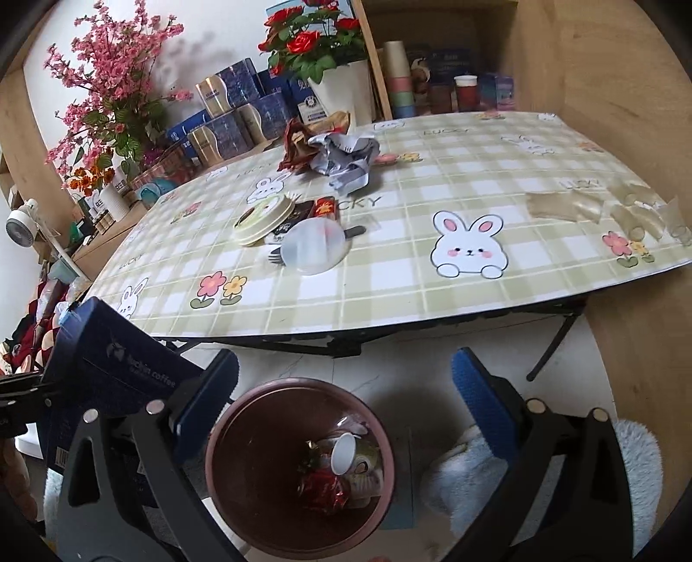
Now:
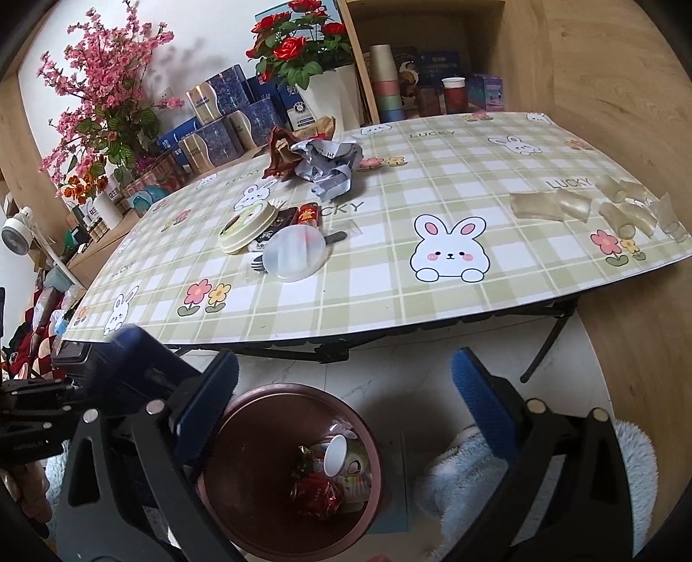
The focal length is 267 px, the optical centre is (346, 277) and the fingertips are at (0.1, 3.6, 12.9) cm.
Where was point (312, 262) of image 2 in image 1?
[332, 255]
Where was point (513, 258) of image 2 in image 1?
[530, 256]
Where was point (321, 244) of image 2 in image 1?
[341, 237]
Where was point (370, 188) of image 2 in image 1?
[386, 183]
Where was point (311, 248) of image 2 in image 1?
[331, 242]
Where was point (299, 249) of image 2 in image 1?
[319, 242]
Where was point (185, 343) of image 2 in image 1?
[199, 336]
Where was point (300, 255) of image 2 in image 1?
[319, 248]
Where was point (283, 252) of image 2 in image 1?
[303, 245]
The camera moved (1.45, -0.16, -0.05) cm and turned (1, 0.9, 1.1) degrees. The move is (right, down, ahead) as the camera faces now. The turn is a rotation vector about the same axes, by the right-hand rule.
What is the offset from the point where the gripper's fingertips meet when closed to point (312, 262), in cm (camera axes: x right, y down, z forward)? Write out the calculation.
In image 1: (332, 255)
Lens distortion: small
Corrected for the turn = (332, 255) rotated by (-1, -0.9, -1.1) degrees = (327, 260)
Parallax in x = 327 - 312 = 15 px
Pixels from centre = 327 - 346 = -19 px
Depth = (focal length * move right - pixels from centre * move ahead) / parallax = (267 * 1.45 - (-19) * (-0.05)) / 15 = (387.15 - 0.95) / 15 = 386.2 / 15 = 25.7 cm
Right of the camera = (x - centre x) * depth / focal length = (312 - 346) * 25.7 / 267 = -3.3 cm
Down from the camera = (y - centre y) * depth / focal length = (262 - 277) * 25.7 / 267 = -1.4 cm
Offset = (right, down, depth) - fingertips = (-3.3, -1.4, 25.7) - (0.1, 3.6, 12.9) = (-3.4, -5.0, 12.8) cm
Is that point where the fingertips would close? no
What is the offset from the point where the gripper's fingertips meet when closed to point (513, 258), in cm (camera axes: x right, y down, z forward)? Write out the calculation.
In image 1: (530, 256)
Lens distortion: too large to triangulate
Estimated depth ≈ 20.1 cm
Right of the camera ≈ 14.7 cm
Down from the camera ≈ -1.7 cm
Offset = (right, down, depth) - fingertips = (14.7, -1.7, 20.1) - (0.1, 3.6, 12.9) = (14.6, -5.3, 7.2) cm
Is that point where the fingertips would close? no
